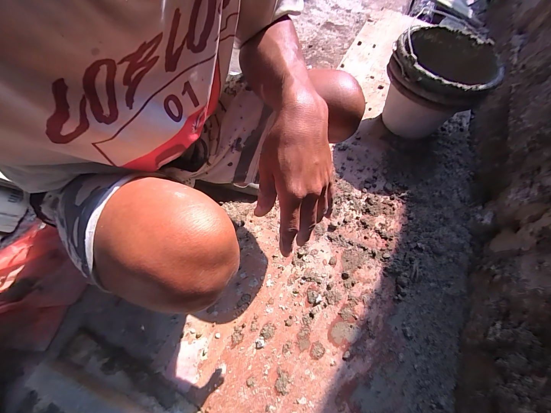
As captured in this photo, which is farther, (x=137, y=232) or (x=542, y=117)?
(x=542, y=117)

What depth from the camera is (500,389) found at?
35.7 centimetres

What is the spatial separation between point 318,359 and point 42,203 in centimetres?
51.6

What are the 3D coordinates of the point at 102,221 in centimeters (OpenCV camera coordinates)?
(-15.5, 1.3, 21.7)

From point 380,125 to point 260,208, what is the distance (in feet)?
2.12

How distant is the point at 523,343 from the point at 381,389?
8.90 inches

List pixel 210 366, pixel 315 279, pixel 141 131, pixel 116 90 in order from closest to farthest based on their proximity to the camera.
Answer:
pixel 116 90 → pixel 141 131 → pixel 210 366 → pixel 315 279

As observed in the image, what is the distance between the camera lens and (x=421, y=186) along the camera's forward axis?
2.066 ft

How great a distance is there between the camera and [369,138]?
0.72 m

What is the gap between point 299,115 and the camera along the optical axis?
23.6cm

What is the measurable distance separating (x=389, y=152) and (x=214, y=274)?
655 millimetres

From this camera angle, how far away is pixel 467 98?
549 mm

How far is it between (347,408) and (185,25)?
584 mm

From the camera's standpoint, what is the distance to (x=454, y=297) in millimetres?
504

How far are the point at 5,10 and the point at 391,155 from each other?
2.421ft

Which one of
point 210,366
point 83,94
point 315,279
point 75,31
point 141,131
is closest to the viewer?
point 75,31

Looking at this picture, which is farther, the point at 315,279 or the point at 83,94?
the point at 315,279

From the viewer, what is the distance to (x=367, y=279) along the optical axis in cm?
52.4

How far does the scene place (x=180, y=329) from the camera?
489 millimetres

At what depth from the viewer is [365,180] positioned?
66.0cm

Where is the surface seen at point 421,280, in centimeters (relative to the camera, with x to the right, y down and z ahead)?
(31.4, 15.9, 52.4)

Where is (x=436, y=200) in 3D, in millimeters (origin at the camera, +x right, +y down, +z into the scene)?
(414, -15, 625)

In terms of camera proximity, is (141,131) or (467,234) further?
(467,234)
